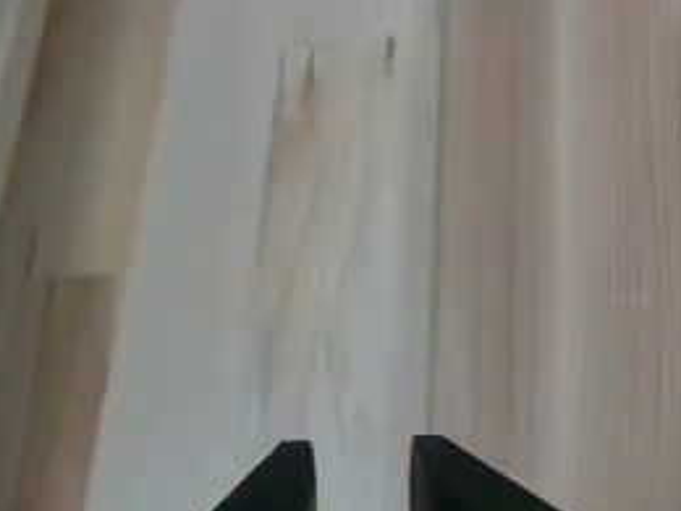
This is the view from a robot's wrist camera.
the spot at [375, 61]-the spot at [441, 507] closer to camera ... spot at [441, 507]
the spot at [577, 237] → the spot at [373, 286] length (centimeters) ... 6
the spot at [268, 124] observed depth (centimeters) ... 28
